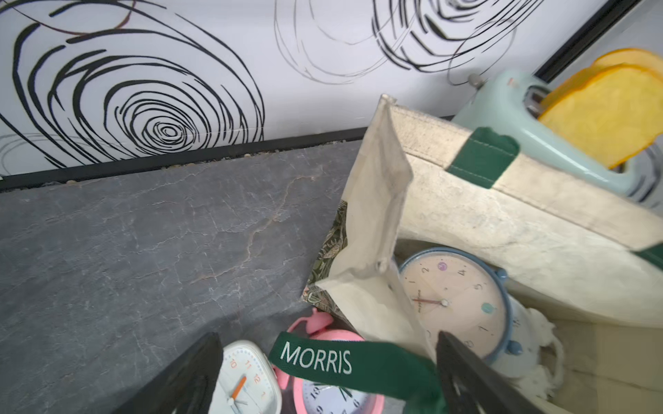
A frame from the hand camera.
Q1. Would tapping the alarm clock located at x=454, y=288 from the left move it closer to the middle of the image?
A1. No

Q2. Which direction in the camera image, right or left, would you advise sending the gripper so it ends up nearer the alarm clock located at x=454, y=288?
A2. Right

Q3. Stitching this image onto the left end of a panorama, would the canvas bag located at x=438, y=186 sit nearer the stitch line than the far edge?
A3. Yes

